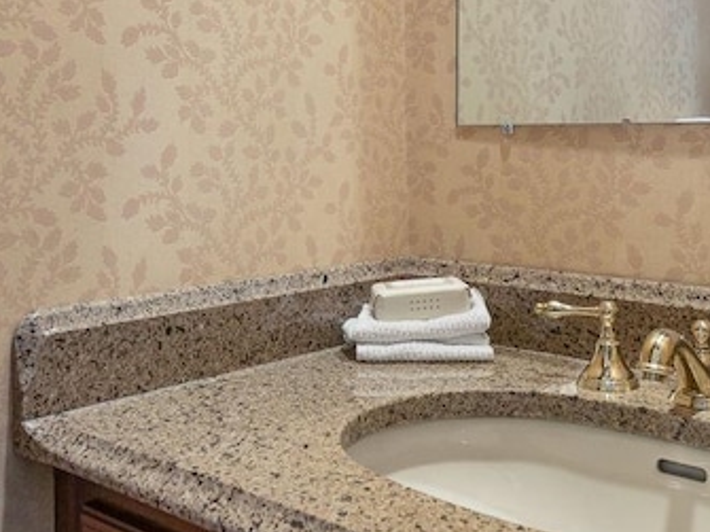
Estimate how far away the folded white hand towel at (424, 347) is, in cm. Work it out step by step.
Endpoints: (352, 350), (493, 348)
Real size: about 15.8 cm
Size in pixels = sqrt((493 - 352)^2 + (350 - 348)^2) = 141 px
Focal length: about 950 px
Depth = focal length * real size / size in pixels = 950 * 15.8 / 141 = 106.5 cm
